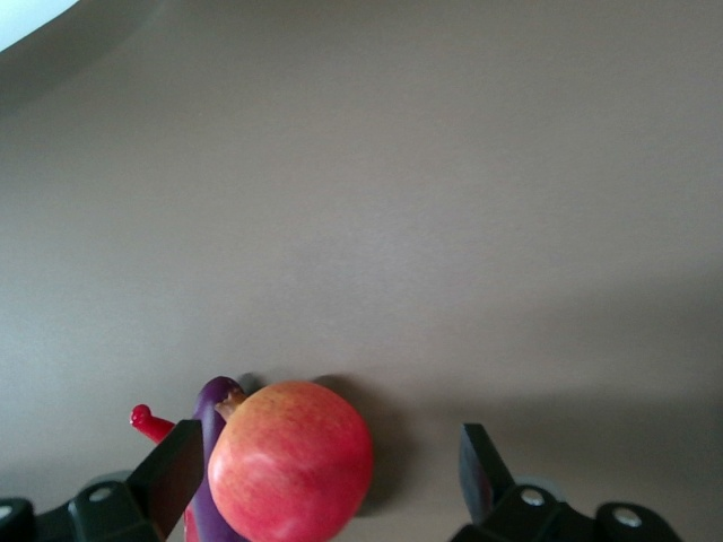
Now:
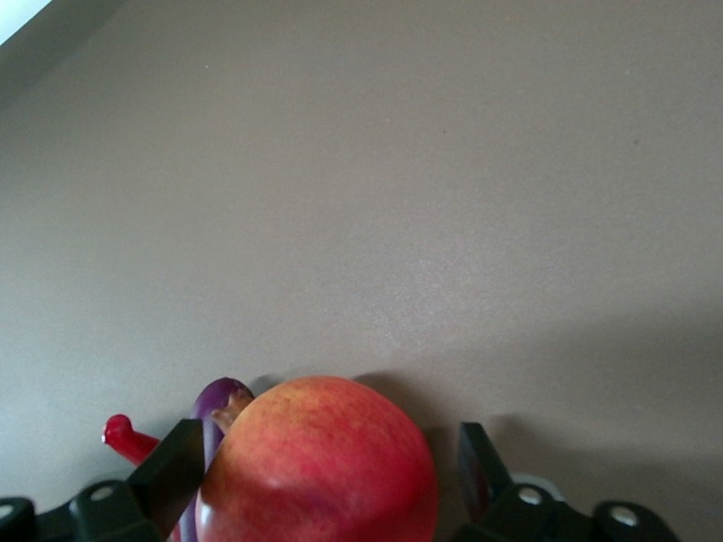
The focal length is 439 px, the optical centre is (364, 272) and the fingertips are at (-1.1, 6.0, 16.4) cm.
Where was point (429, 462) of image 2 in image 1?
[367, 440]
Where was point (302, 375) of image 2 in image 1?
[281, 377]
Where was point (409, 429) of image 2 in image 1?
[354, 419]
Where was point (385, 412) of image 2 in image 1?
[339, 408]
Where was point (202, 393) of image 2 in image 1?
[203, 389]
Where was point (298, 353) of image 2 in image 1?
[277, 356]
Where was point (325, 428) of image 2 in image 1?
[297, 421]
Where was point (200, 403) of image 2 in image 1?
[202, 397]
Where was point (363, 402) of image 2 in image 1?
[323, 402]
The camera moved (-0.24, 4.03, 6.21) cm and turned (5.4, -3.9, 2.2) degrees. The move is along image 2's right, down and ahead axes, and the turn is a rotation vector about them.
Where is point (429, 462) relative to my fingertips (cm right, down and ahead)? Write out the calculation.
Match in image 1: (367, 440)
Lens distortion: small
Corrected for the turn = (367, 440) rotated by (-5.4, 3.9, -2.2) degrees = (405, 489)
Disparity in y = 489 − 462 = 27 px
Pixels from centre = 489 − 272 = 217 px
Depth = (focal length × move down − pixels from centre × move ahead) / disparity = (439 × 4.03 − 217 × 6.21) / 27 = (1769.17 − 1347.57) / 27 = 421.6 / 27 = 15.6 cm
Right of the camera = (x − centre x) × depth / focal length = (429 − 364) × 15.6 / 439 = 2.3 cm
Down from the camera = (y − centre y) × depth / focal length = (462 − 272) × 15.6 / 439 = 6.8 cm
Offset = (right, down, depth) − fingertips = (2.3, 6.8, 15.6) − (-1.1, 6.0, 16.4) = (3.4, 0.8, -0.8) cm
Between the fingers? maybe
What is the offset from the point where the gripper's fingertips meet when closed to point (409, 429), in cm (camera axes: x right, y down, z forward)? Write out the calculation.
Match in image 1: (354, 419)
Lens distortion: small
Corrected for the turn = (354, 419) rotated by (-5.4, 3.9, -2.2) degrees = (391, 467)
Disparity in y = 467 − 429 = 38 px
Pixels from centre = 467 − 272 = 195 px
Depth = (focal length × move down − pixels from centre × move ahead) / disparity = (439 × 4.03 − 195 × 6.21) / 38 = (1769.17 − 1210.95) / 38 = 558.22 / 38 = 14.7 cm
Right of the camera = (x − centre x) × depth / focal length = (409 − 364) × 14.7 / 439 = 1.5 cm
Down from the camera = (y − centre y) × depth / focal length = (429 − 272) × 14.7 / 439 = 5.3 cm
Offset = (right, down, depth) − fingertips = (1.5, 5.3, 14.7) − (-1.1, 6.0, 16.4) = (2.6, -0.7, -1.7) cm
Between the fingers? maybe
